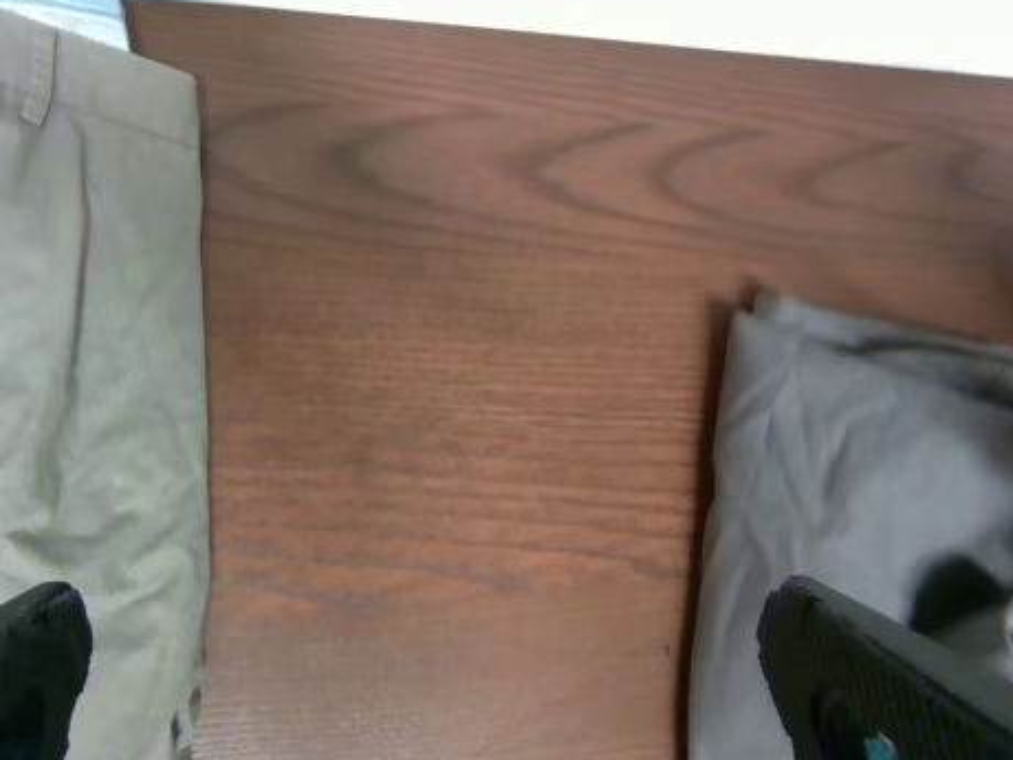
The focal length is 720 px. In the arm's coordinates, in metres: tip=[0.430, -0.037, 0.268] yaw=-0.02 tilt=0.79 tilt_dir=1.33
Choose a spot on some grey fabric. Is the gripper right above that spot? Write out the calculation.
Grey fabric: pixel (903, 443)
Spot straight below the gripper: (305, 597)
Offset right in the picture ≈ 0.346 m
Offset up in the picture ≈ 0.089 m
Picture right, in the arm's axes = (cos(yaw), sin(yaw)) = (cos(-0.02), sin(-0.02)) = (1.000, -0.020)
Picture up, in the arm's axes = (-sin(yaw), cos(yaw)) = (0.020, 1.000)
Move = offset right × picture right + offset up × picture up = 0.346 × (1.000, -0.020) + 0.089 × (0.020, 1.000) = (0.348, 0.082) m
New position = tip + move = (0.430, -0.037) + (0.348, 0.082) = (0.778, 0.045) m
Length of the move = √(0.348² + 0.082²) = 0.358 m
Lined up (within 0.02 m)? 0.358 ≥ 0.02, so no
